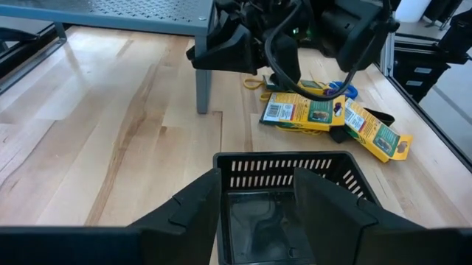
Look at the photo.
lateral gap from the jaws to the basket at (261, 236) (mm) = right: 13
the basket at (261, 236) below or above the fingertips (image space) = below
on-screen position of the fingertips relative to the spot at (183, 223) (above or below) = above
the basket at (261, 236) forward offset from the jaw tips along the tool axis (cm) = 10
